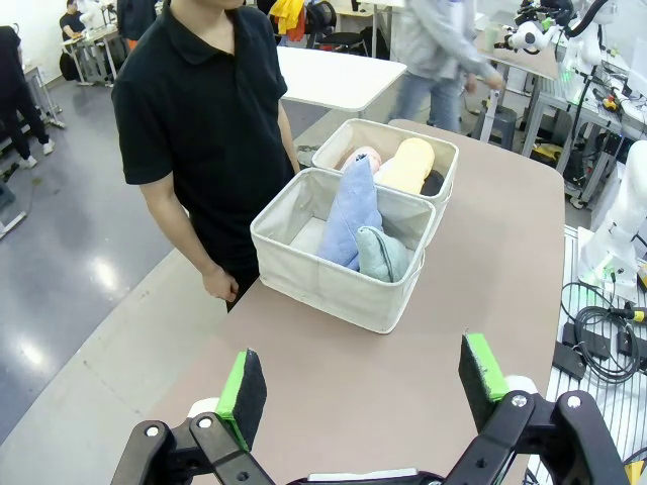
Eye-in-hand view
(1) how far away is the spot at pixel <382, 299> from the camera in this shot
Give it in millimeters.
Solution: 558mm
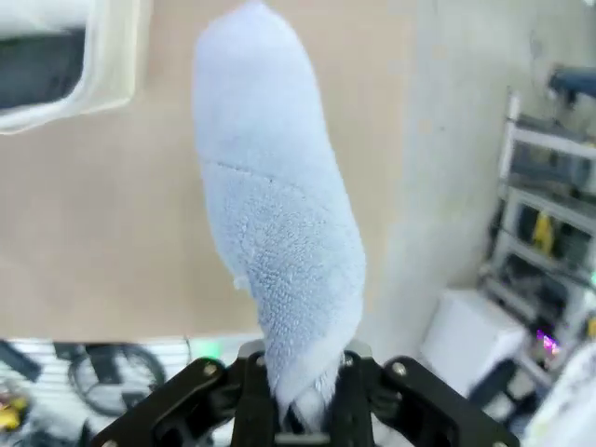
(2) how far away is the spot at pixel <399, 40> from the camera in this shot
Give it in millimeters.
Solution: 376mm
